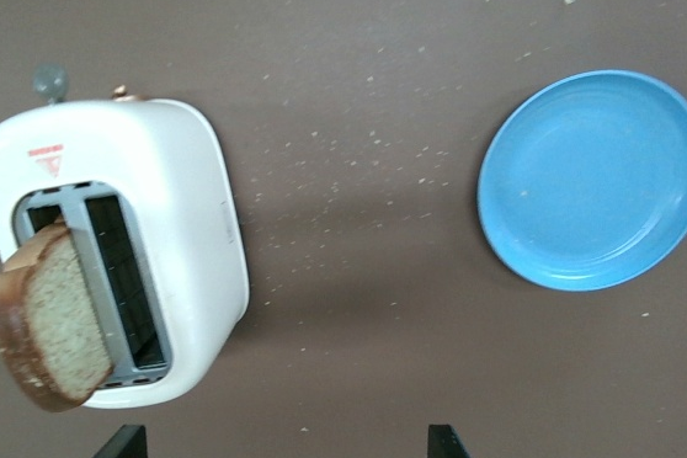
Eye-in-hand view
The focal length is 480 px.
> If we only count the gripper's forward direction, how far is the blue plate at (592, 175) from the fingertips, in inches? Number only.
11.2
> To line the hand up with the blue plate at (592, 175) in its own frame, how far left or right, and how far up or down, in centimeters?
right by 26.3, up by 11.1
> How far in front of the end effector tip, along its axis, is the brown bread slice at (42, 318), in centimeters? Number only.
11.6
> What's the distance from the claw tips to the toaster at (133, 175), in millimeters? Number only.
210
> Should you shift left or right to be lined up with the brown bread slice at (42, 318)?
left
